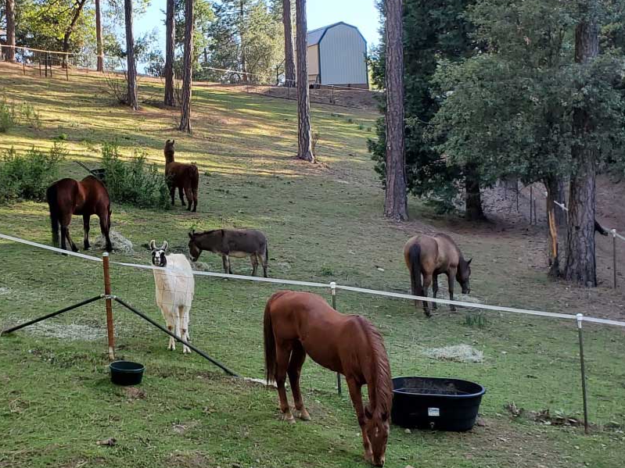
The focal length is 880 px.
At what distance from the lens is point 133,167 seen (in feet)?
63.0

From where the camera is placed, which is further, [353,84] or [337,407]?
[353,84]

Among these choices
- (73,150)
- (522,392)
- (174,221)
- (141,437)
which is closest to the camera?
(141,437)

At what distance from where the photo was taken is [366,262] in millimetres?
17151

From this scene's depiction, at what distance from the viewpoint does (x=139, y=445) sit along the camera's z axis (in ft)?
22.2

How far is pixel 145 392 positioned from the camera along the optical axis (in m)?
7.97

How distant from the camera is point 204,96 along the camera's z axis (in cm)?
4222

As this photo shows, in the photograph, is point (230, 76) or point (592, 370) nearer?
point (592, 370)

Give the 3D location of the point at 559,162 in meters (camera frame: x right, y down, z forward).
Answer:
(4.65, -1.38, 17.89)

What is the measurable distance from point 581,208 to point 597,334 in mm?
4996

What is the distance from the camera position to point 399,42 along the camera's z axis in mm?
23184

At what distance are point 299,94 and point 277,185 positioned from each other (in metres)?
5.25

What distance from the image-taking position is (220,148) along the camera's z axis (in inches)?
1136

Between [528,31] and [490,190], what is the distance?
14.3 meters

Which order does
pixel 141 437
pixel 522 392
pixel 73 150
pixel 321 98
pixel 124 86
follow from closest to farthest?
1. pixel 141 437
2. pixel 522 392
3. pixel 73 150
4. pixel 124 86
5. pixel 321 98

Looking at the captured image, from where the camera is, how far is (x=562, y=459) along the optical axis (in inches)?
311

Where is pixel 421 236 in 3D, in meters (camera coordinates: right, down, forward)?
(1.65, 0.03, 14.26)

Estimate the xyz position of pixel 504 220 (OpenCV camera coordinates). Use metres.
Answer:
(5.51, -0.40, 27.06)

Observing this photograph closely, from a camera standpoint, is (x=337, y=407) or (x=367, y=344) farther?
(x=337, y=407)

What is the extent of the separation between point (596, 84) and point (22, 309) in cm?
1198

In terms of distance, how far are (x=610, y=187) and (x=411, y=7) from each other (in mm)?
12918

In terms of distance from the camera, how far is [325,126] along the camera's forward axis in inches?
1535

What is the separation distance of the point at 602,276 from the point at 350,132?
1949 cm
